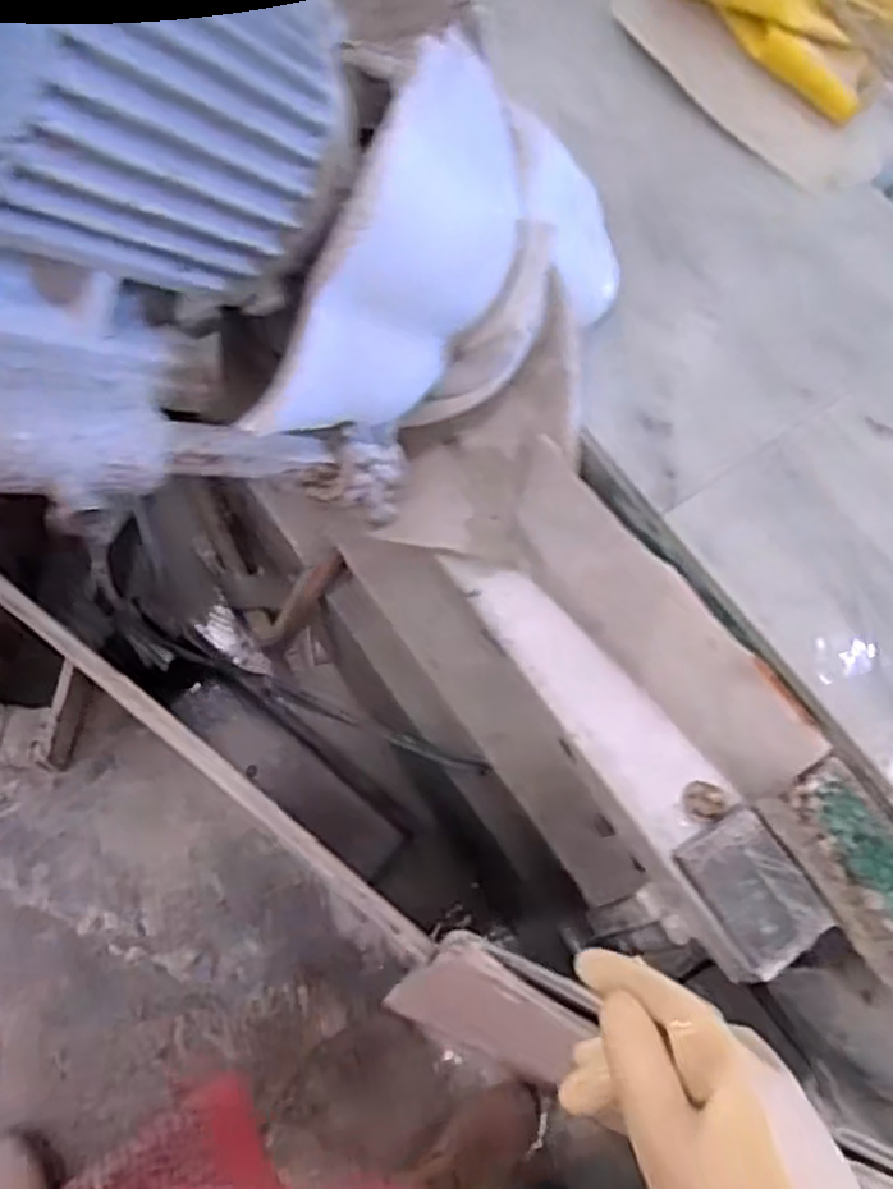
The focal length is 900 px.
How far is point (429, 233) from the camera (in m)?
0.434
